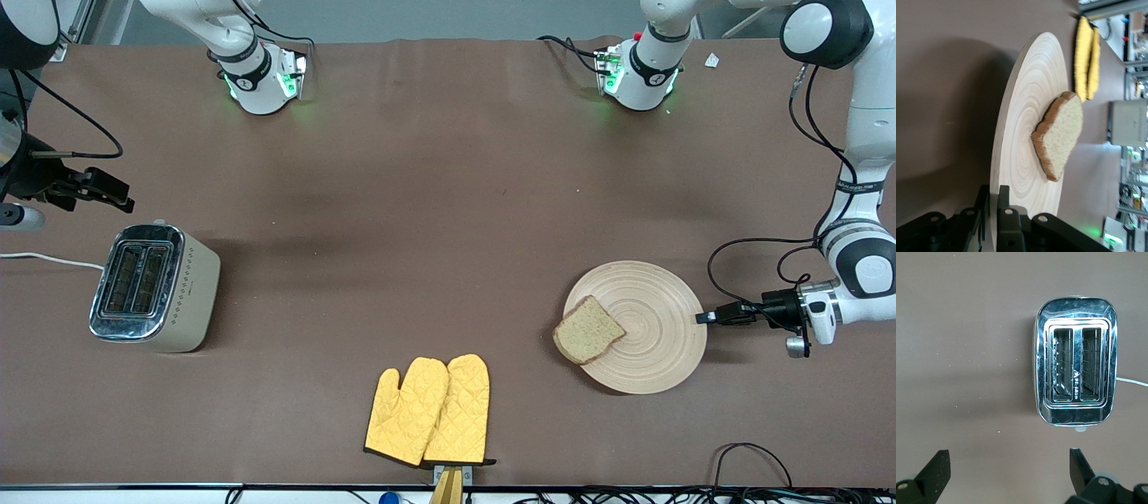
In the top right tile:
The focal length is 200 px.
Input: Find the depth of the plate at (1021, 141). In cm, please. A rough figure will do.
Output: 24 cm
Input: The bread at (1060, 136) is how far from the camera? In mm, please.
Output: 313 mm
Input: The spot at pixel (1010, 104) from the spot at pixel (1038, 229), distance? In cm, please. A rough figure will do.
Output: 10 cm
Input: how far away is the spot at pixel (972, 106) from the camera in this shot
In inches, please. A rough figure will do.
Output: 10 in
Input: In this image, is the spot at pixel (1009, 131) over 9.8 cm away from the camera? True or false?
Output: true
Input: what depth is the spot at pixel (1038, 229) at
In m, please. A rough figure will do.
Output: 0.11 m
